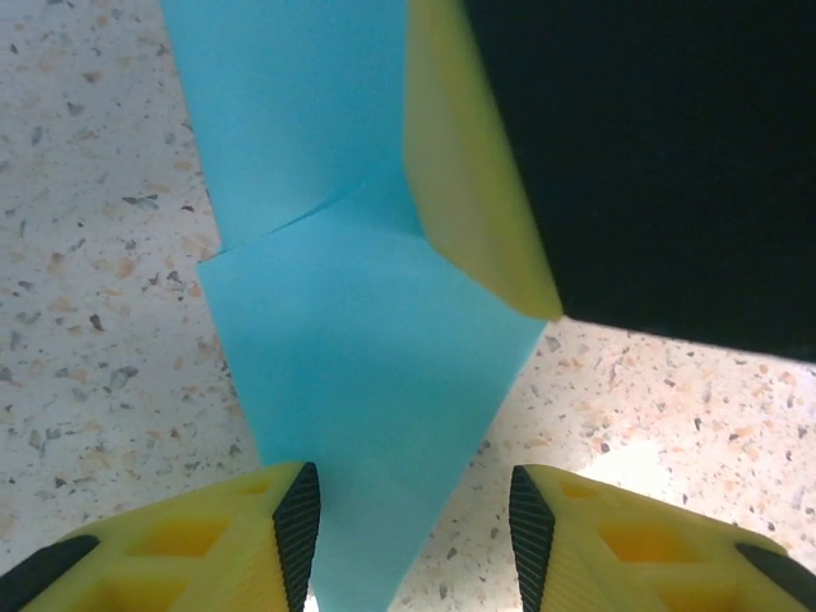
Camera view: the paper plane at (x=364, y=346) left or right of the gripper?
Left
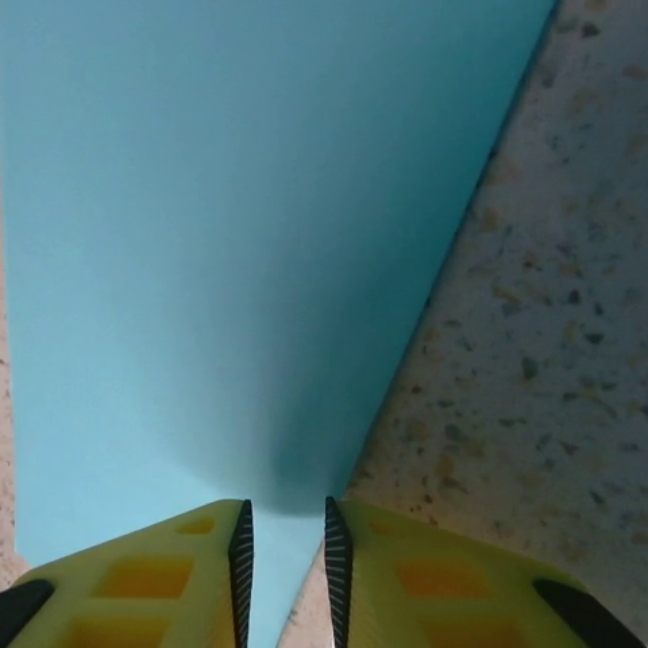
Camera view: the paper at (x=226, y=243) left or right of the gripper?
Left
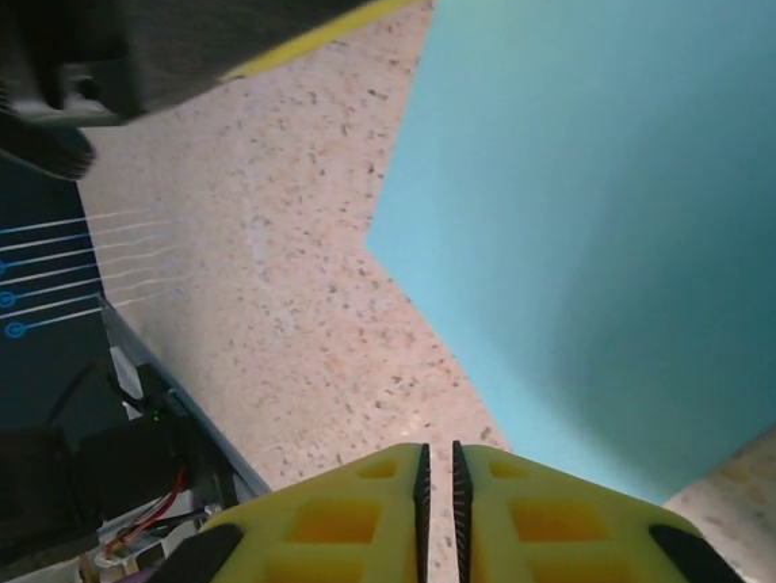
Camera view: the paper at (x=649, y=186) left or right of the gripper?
Right
